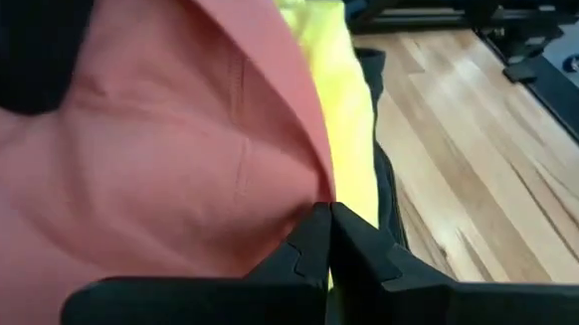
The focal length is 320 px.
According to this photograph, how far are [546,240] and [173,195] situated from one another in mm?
365

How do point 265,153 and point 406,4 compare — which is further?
point 406,4

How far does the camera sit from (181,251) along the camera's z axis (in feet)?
0.319

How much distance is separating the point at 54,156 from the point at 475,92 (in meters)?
0.455

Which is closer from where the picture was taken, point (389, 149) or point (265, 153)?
point (265, 153)

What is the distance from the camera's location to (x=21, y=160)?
8.5 centimetres

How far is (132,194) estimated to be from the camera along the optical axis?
89 millimetres

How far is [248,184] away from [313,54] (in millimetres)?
52

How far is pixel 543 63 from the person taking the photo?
1.945m

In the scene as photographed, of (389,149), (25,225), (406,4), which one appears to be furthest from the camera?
(406,4)

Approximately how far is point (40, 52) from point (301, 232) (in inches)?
3.07

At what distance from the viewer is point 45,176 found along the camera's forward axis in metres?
0.086

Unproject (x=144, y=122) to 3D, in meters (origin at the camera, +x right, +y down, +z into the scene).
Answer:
(-0.040, -0.011, 0.090)

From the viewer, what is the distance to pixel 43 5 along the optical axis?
0.252ft

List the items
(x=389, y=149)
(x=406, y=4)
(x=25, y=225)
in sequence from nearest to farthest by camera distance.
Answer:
(x=25, y=225)
(x=389, y=149)
(x=406, y=4)

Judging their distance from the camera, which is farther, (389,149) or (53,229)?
(389,149)

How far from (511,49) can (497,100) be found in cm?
22.4

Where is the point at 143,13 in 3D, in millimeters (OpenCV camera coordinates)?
(-40, -41, 88)

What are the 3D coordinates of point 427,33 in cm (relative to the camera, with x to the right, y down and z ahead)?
(20.4, -19.1, 46.6)

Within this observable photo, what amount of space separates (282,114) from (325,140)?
17mm

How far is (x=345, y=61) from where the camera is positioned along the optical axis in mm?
118

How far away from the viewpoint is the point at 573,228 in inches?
12.67

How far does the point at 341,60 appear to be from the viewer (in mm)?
117
